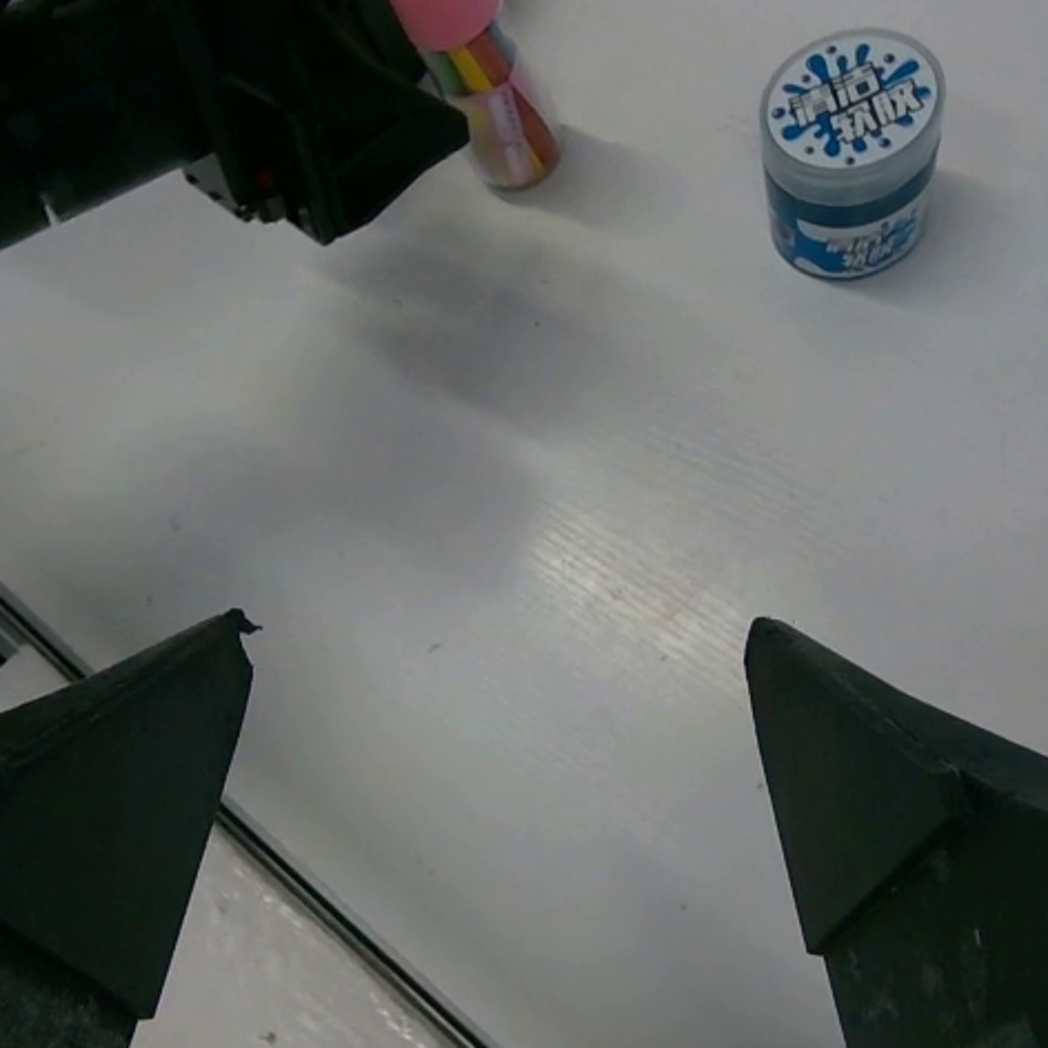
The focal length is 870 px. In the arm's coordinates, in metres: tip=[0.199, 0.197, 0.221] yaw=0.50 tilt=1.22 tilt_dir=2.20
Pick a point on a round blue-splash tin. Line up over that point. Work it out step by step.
Round blue-splash tin: pixel (851, 112)
Where the gripper would land: (695, 740)
Offset right in the image ≈ 0.080 m
Offset up in the image ≈ 0.211 m
Image right, in the arm's axes = (cos(yaw), sin(yaw)) = (cos(0.50), sin(0.50)) = (0.878, 0.479)
Image up, in the arm's axes = (-sin(yaw), cos(yaw)) = (-0.479, 0.878)
Move = offset right × image right + offset up × image up = 0.080 × (0.878, 0.479) + 0.211 × (-0.479, 0.878) = (-0.031, 0.224) m
Goal = tip + move = (0.199, 0.197) + (-0.031, 0.224) = (0.168, 0.421) m
Length of the move = √((-0.031)² + 0.224²) = 0.226 m
Already lined up (within 0.02 m)? 0.226 ≥ 0.02, so no
